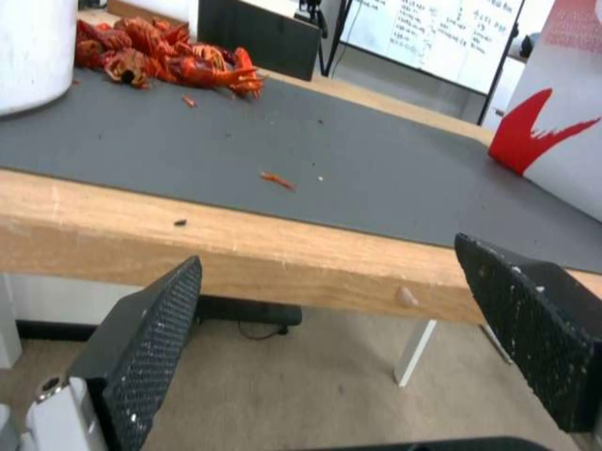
Compute the depth difference, the surface at (510,378) minus the surface at (559,409). Answer in a sentence.
The surface at (510,378) sits 1309 millimetres further back.

Work out how far the surface at (510,378) is from the surface at (572,265). Tell me briefly.
~1434 millimetres

Distance between the surface at (176,405) and the surface at (361,105) please
Answer in a sentence.
I get 803 millimetres.

